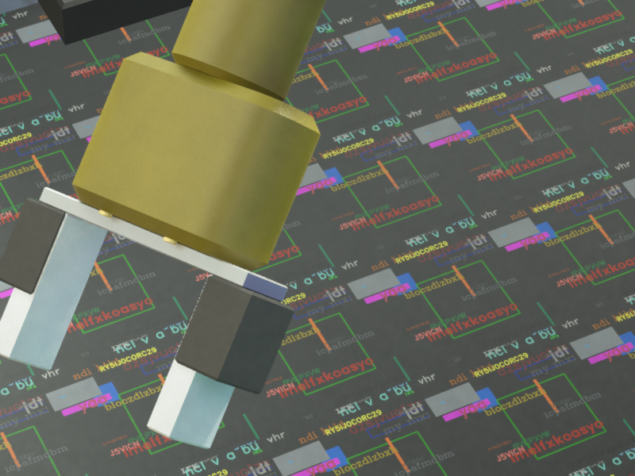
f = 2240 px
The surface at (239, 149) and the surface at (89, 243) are 0.090 metres apart.
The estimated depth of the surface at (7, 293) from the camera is 2.234 metres.
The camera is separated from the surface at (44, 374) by 2.166 metres.
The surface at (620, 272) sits 2.274 metres from the camera.
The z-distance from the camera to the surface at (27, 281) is 0.832 metres.
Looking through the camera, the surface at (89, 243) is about 0.843 metres away.
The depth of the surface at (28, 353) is 0.836 metres.
